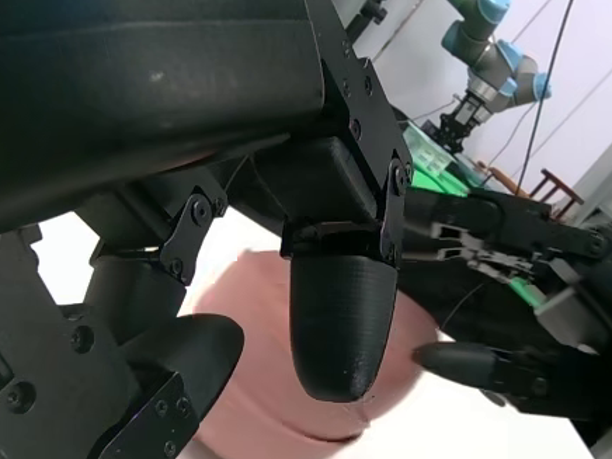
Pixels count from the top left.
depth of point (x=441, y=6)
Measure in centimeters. 180.5
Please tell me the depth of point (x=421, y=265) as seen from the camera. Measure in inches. 40.8
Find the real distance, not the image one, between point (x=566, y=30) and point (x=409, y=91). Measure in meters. 0.638
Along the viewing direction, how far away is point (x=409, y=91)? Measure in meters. 1.898
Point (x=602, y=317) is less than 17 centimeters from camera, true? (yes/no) No
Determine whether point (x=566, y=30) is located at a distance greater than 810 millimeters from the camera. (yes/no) Yes
